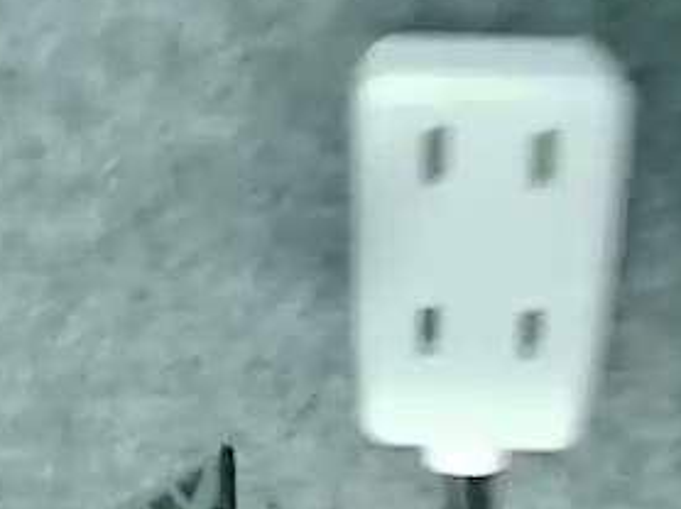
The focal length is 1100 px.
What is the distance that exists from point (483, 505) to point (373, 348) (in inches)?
1.57

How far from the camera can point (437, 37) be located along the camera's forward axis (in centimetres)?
13.1

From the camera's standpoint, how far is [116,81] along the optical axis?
5.80 inches

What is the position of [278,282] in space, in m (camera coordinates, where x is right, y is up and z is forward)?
(-0.009, -0.004, 0.152)

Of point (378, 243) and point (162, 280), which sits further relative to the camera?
point (162, 280)

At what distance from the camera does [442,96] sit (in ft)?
0.398

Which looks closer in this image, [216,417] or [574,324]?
[574,324]

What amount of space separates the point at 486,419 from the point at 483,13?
51 mm

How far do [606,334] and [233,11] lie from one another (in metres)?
0.066

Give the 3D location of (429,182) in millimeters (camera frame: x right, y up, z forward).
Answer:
(10, 8, 125)

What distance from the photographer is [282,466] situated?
0.159 m

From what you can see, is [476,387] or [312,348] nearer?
[476,387]

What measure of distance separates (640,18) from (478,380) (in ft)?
0.163

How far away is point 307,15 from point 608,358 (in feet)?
0.202

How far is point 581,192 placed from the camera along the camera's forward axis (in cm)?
12.4

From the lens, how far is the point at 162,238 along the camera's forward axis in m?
0.152

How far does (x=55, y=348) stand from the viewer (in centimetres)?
15.7

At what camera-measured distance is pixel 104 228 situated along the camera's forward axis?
15.2 centimetres

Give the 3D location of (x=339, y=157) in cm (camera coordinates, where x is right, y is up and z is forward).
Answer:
(0.0, 1.3, 14.7)

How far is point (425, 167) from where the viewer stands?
12.4cm

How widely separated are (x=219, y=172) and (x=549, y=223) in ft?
0.155
